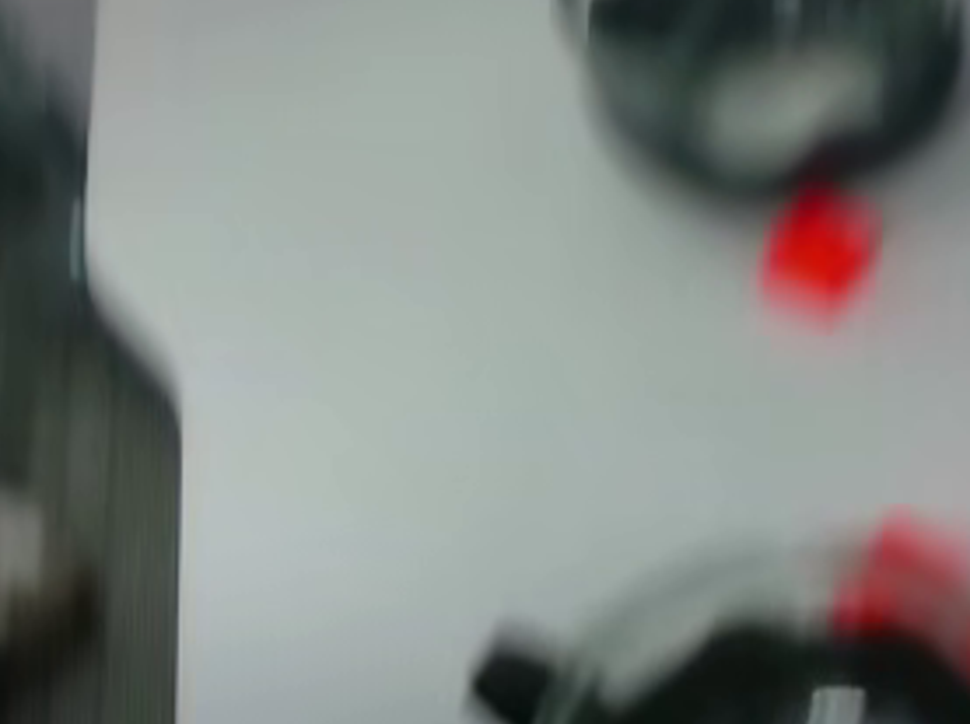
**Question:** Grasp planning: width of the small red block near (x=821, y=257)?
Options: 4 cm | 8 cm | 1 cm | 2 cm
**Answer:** 2 cm

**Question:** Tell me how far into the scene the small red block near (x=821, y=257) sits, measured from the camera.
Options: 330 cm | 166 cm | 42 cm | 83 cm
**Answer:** 42 cm

